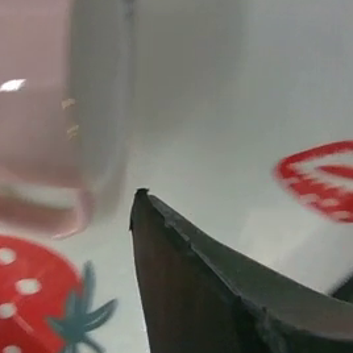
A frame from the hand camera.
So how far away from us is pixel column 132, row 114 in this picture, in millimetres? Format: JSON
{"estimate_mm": 229}
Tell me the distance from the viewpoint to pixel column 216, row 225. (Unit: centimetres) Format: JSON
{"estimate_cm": 23.6}
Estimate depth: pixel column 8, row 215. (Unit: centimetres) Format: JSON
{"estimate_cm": 23.0}
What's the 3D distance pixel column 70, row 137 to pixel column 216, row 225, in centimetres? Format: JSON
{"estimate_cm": 9.8}
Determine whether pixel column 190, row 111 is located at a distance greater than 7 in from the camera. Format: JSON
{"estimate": true}
